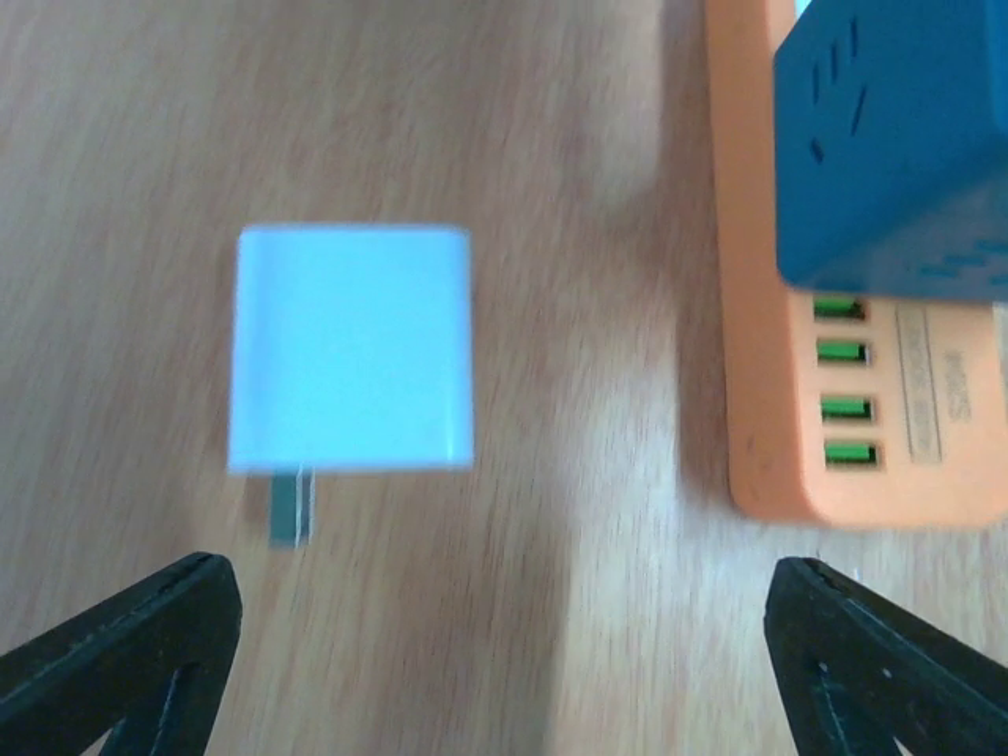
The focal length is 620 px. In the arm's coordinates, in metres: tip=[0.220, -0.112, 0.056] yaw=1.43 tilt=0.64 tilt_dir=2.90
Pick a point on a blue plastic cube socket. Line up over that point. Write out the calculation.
Blue plastic cube socket: at (890, 109)
Spot straight below the gripper: (487, 555)
Offset right in the picture ≈ 0.061 m
Offset up in the picture ≈ 0.076 m
Picture right, in the arm's axes = (cos(yaw), sin(yaw)) = (cos(1.43), sin(1.43)) = (0.140, 0.990)
Picture up, in the arm's axes = (-sin(yaw), cos(yaw)) = (-0.990, 0.140)
Move = offset right × picture right + offset up × picture up = 0.061 × (0.140, 0.990) + 0.076 × (-0.990, 0.140) = (-0.067, 0.071) m
Target = tip + move = (0.220, -0.112) + (-0.067, 0.071) = (0.153, -0.041) m
Distance to move = √((-0.067)² + 0.071²) = 0.098 m
Lined up before the move (within 0.02 m)? 0.098 ≥ 0.02, so no
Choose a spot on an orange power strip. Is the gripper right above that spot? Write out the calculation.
Orange power strip: at (867, 402)
Spot straight below the gripper: (487, 555)
Offset right in the picture ≈ 0.079 m
Offset up in the picture ≈ 0.034 m
Picture right, in the arm's axes = (cos(yaw), sin(yaw)) = (cos(1.43), sin(1.43)) = (0.140, 0.990)
Picture up, in the arm's axes = (-sin(yaw), cos(yaw)) = (-0.990, 0.140)
Move = offset right × picture right + offset up × picture up = 0.079 × (0.140, 0.990) + 0.034 × (-0.990, 0.140) = (-0.023, 0.083) m
Target = tip + move = (0.220, -0.112) + (-0.023, 0.083) = (0.197, -0.029) m
Distance to move = √((-0.023)² + 0.083²) = 0.086 m
Lined up (within 0.02 m)? 0.086 ≥ 0.02, so no
